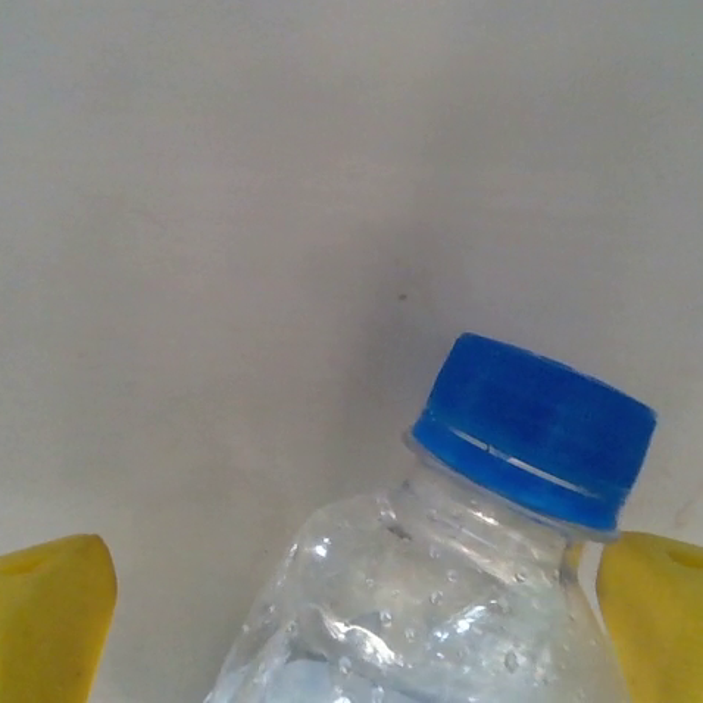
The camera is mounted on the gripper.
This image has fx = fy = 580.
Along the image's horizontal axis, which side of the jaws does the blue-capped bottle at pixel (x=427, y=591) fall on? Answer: right
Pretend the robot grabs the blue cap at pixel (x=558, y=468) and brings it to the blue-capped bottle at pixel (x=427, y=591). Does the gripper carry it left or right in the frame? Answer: left
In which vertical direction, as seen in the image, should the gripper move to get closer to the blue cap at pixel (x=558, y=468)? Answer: up
